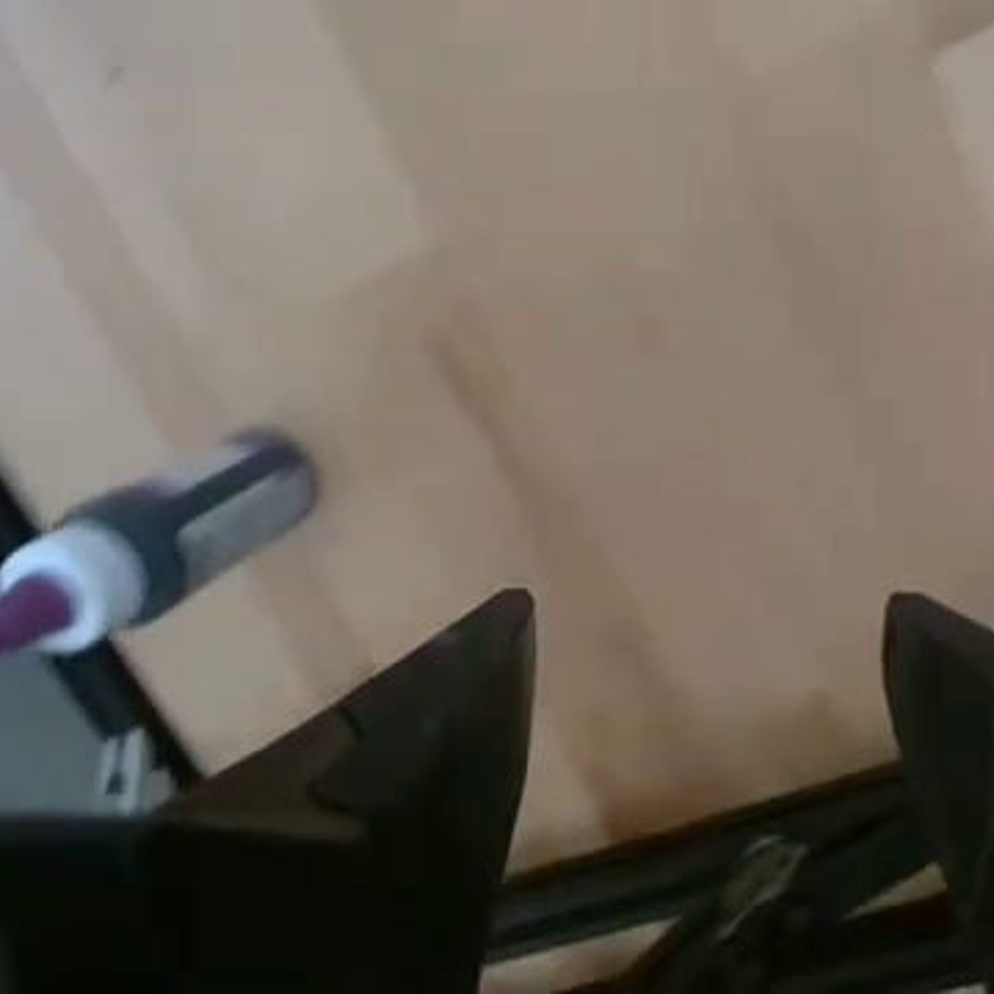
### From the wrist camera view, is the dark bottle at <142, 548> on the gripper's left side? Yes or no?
yes

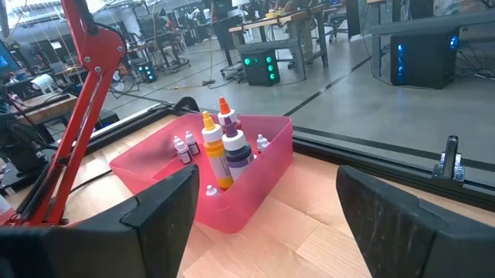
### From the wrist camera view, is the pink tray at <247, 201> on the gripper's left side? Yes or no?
yes

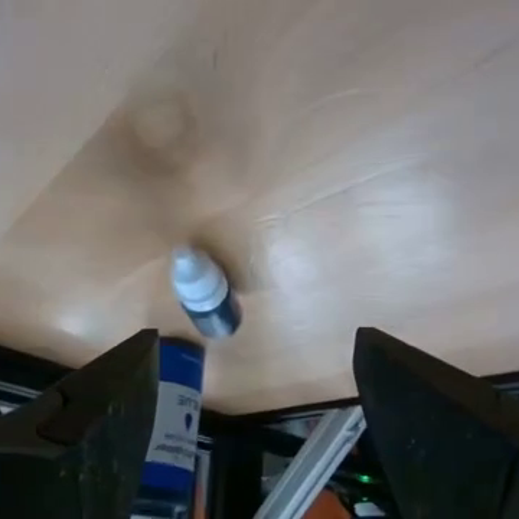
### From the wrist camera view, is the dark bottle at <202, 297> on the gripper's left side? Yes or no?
yes

